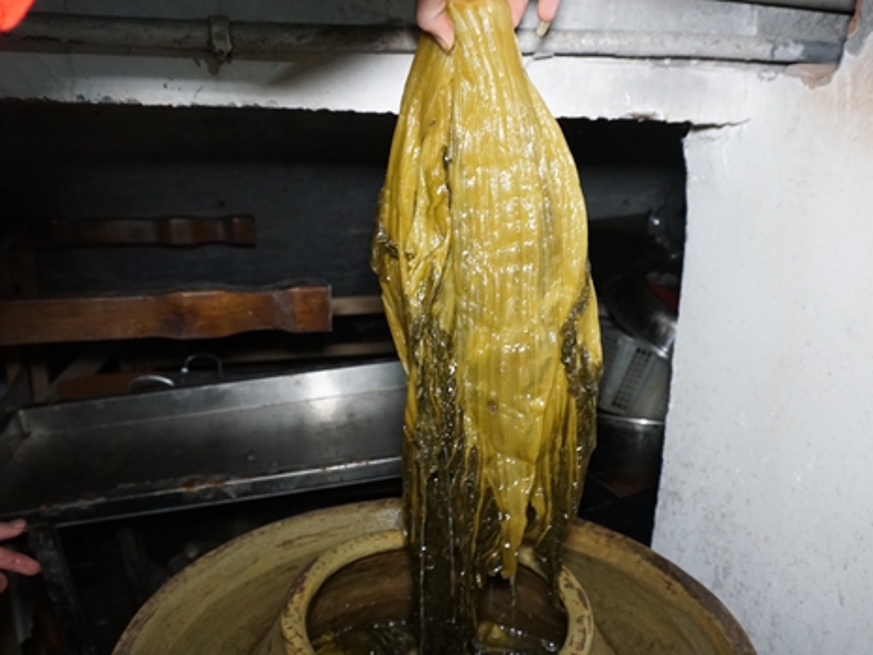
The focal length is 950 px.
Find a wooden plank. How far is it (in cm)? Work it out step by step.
Location: (145, 231)
Opposite edges: (30, 233), (256, 229)
Apparent span = sqrt((256 - 30)**2 + (233 - 229)**2) = 226 px
True span ~ 52.6 cm
Distance = focal length * true span / apparent span = 950 * 52.6 / 226 = 221.1 cm
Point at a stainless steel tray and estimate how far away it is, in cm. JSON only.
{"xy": [188, 447], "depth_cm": 175.3}
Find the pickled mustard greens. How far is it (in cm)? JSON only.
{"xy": [485, 325], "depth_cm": 94.0}
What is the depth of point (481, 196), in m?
0.913
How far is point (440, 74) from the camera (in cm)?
88.8
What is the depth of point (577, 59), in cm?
106.6
